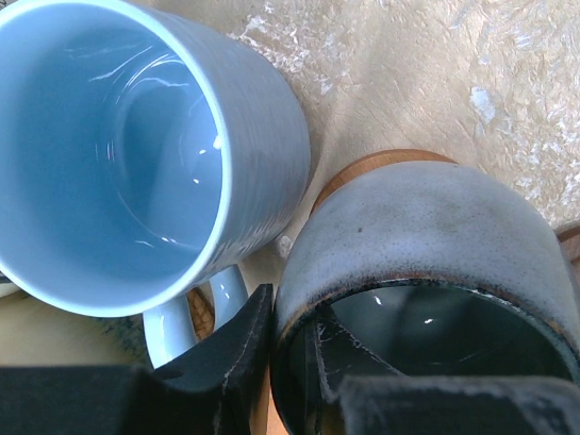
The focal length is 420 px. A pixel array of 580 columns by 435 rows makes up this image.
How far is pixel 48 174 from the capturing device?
0.519 feet

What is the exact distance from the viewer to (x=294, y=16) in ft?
0.61

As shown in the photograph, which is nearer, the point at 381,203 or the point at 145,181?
the point at 381,203

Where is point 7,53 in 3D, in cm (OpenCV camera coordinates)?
(-8.2, -4.8, 12.5)

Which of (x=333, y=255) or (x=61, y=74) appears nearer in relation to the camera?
(x=333, y=255)

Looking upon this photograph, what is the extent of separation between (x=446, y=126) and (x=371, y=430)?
0.568ft

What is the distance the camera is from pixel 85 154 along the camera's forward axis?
17.8cm

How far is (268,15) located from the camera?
19.0 centimetres

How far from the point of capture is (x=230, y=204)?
111 mm

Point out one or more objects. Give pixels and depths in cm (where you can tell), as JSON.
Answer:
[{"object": "blue cup", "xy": [106, 145], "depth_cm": 19.1}, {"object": "grey cup", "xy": [426, 240], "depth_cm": 9.7}, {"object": "orange coaster", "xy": [393, 157]}]

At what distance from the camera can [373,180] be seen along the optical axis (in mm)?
128

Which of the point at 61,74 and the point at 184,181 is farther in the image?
the point at 184,181

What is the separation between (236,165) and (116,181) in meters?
0.11

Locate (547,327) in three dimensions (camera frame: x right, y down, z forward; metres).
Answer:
(0.057, 0.024, 0.088)

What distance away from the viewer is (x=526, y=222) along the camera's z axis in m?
0.11

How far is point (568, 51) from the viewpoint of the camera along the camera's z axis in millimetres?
165

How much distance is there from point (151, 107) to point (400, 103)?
114 mm

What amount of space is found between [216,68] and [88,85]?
78 mm
